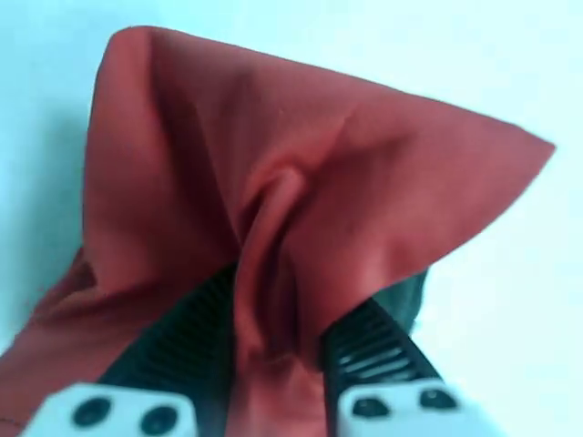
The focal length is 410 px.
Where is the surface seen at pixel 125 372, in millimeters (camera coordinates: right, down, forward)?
(-36, 31, 84)

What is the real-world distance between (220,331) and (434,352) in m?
0.212

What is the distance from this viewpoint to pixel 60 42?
0.671ft

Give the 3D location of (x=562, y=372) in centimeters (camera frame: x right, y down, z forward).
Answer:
(19.3, 11.4, 30.4)

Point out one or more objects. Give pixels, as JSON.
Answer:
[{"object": "red shirt", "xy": [274, 164]}]

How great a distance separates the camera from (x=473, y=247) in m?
0.278

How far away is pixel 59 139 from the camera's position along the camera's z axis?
8.11 inches

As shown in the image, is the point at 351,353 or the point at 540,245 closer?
the point at 351,353

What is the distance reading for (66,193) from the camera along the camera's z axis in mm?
208

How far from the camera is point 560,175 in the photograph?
0.294 meters

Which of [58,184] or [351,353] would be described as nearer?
[351,353]

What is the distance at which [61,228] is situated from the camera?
0.208 m

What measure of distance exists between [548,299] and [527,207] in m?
0.069

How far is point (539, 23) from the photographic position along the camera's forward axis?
0.932 ft

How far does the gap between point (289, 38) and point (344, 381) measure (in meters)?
0.205

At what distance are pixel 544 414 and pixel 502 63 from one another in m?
0.253

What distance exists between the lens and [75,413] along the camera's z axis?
70 mm
